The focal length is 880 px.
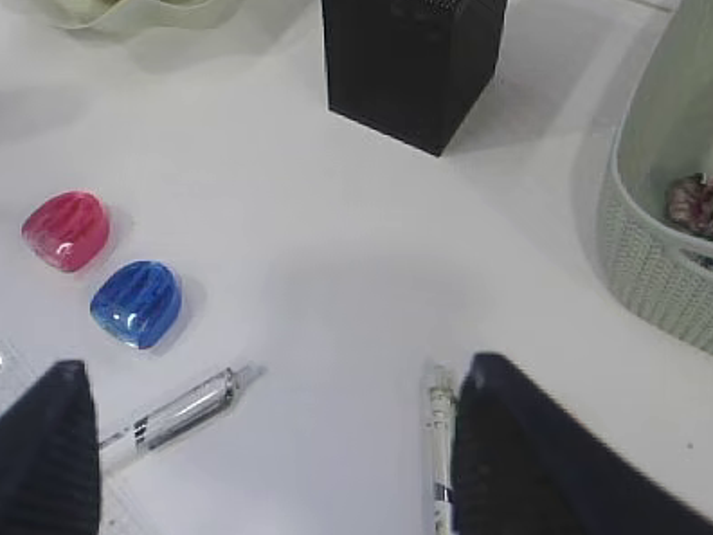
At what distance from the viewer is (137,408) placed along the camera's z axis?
0.414 metres

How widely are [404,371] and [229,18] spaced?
0.844ft

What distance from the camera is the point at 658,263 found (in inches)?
14.69

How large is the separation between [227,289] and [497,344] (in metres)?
0.134

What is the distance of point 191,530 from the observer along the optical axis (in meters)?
0.387

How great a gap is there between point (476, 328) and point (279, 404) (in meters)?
0.100

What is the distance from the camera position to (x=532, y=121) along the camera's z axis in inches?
19.47

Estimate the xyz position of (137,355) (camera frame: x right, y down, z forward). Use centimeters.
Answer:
(-10.6, 4.3, 42.7)

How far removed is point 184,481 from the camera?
1.302ft

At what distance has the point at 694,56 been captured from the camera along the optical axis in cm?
48.0

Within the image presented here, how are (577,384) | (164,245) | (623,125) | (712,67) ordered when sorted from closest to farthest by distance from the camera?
(623,125) → (577,384) → (164,245) → (712,67)

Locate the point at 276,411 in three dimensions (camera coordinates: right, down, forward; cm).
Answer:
(-3.7, 6.6, 41.3)

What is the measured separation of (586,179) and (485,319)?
0.101 meters

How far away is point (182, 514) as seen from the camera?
0.390 meters

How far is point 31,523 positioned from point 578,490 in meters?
0.054

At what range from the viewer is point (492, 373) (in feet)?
0.375

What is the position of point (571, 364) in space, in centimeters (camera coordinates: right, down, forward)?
(9.8, 4.4, 42.3)

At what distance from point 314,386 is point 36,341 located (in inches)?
5.51

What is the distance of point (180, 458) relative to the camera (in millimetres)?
402

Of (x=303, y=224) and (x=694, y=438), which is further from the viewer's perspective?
(x=303, y=224)

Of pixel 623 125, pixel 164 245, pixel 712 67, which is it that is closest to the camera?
pixel 623 125

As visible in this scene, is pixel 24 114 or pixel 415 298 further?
pixel 24 114

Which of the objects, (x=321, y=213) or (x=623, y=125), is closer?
(x=623, y=125)
